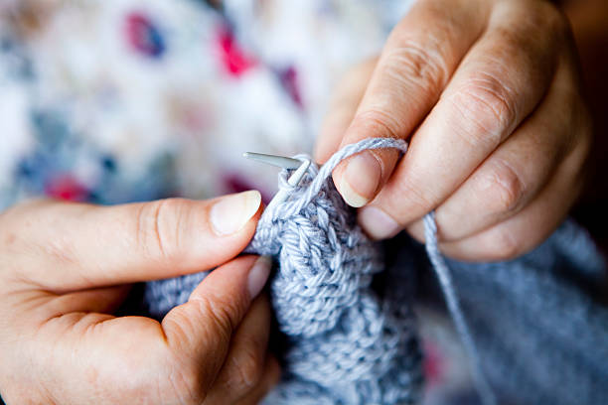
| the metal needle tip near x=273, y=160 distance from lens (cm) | 14.6 |
